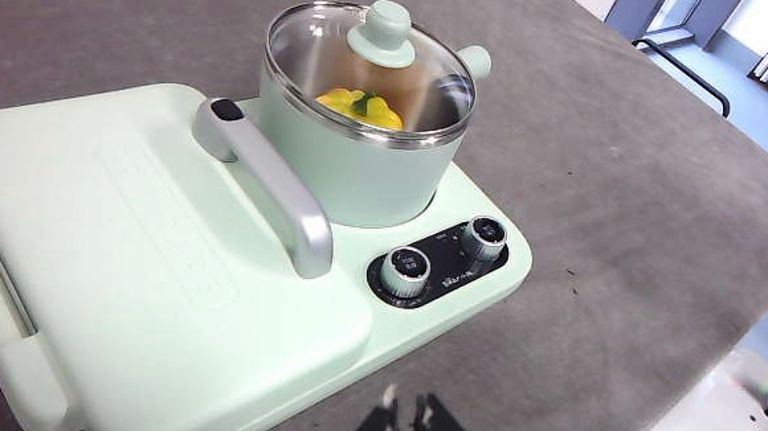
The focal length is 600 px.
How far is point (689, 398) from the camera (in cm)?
52.5
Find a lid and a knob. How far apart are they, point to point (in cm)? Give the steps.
Lid: at (326, 46), depth ≈ 45.1 cm
Knob: at (405, 270), depth ≈ 41.6 cm
Gap in the image plane ≈ 17.8 cm
Depth gap = 45.1 − 41.6 = 3.5 cm
Distance = √(gap in the image plane² + depth gap²) = √(17.8² + 3.5²) = 18.1 cm
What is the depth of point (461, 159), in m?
0.65
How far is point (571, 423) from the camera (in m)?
0.47
